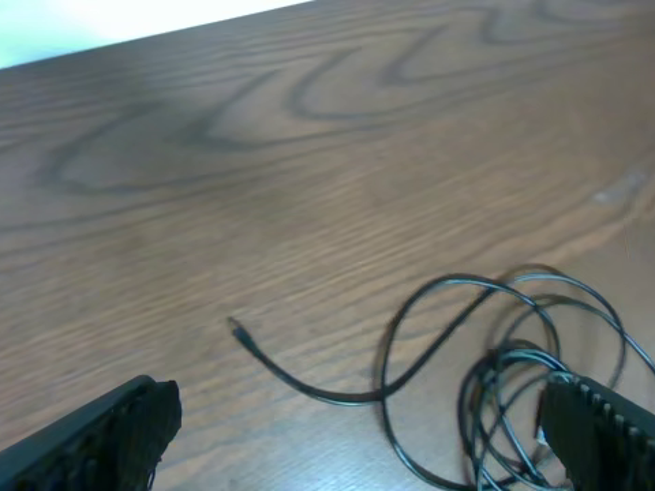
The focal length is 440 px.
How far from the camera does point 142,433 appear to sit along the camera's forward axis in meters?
0.089

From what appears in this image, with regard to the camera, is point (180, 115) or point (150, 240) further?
point (180, 115)

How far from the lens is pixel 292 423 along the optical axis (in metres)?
0.336

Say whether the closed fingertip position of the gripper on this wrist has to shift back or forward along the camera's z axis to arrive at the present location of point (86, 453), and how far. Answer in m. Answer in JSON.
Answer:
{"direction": "back", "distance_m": 0.022}

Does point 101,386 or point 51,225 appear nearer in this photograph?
point 101,386

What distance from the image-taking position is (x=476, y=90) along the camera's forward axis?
1.492 feet

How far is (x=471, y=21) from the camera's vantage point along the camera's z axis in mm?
480

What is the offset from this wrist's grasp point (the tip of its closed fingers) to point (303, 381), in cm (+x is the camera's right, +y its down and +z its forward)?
(-2.5, 7.1, 25.1)

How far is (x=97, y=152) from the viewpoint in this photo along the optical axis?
0.366m

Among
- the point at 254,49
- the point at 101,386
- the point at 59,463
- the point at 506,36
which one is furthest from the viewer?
the point at 506,36

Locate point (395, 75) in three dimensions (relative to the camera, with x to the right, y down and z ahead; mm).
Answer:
(68, -171, 440)

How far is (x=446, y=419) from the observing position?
356 millimetres

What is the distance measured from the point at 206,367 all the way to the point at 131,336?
5.8 cm

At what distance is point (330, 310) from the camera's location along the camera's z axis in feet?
1.196

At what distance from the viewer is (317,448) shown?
0.334 metres

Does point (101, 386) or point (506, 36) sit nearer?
point (101, 386)

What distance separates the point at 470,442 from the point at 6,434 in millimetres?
332

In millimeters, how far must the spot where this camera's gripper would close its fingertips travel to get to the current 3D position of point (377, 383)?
273

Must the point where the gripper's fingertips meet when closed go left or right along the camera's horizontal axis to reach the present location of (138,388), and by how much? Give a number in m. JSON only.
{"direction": "left", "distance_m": 0.044}

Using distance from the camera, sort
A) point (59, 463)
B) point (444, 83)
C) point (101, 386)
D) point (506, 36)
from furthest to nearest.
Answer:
1. point (506, 36)
2. point (444, 83)
3. point (101, 386)
4. point (59, 463)

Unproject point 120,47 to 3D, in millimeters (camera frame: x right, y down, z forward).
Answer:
(-177, -171, 395)

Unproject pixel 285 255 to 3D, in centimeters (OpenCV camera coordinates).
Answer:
(-3.3, 0.8, 37.1)

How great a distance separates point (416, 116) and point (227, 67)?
0.600 ft

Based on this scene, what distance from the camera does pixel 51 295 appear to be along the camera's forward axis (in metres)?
0.333

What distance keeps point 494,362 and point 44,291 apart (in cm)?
35.5

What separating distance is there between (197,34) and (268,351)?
29.0 centimetres

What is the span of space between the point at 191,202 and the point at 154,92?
105 mm
